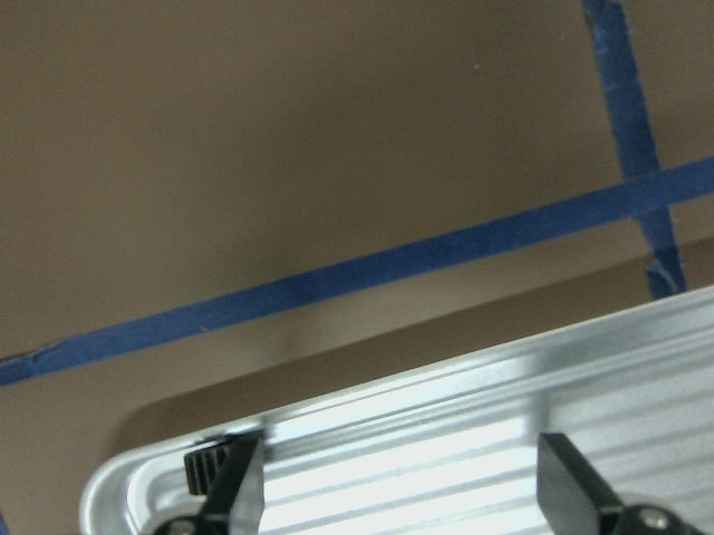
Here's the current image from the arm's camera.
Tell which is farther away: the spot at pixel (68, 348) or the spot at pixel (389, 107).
the spot at pixel (68, 348)
